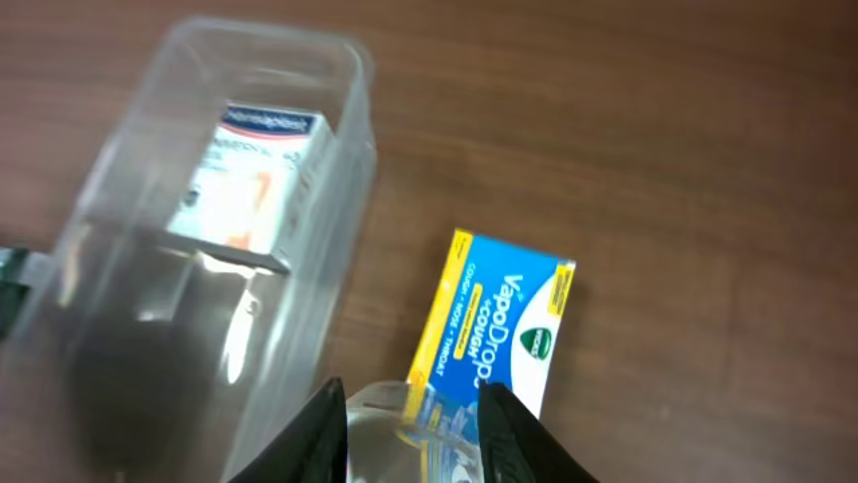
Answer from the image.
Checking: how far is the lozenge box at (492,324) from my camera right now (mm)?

approx. 266 millimeters

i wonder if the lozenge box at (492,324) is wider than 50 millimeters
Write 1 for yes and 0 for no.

1

